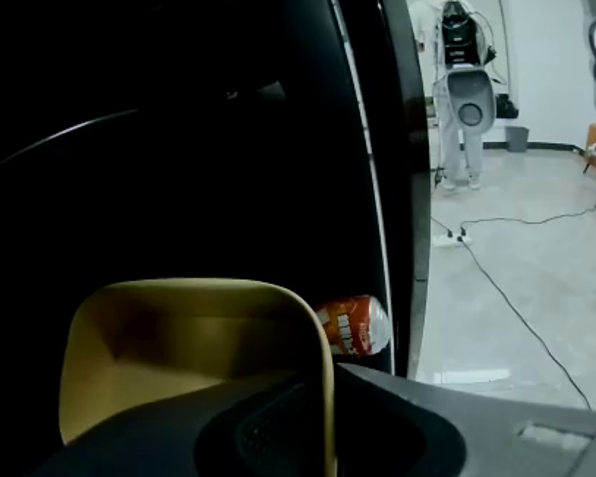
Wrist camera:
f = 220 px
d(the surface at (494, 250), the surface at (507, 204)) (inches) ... 25
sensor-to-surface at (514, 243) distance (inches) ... 38
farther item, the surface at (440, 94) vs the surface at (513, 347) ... surface at (440, 94)
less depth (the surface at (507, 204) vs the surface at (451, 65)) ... surface at (451, 65)
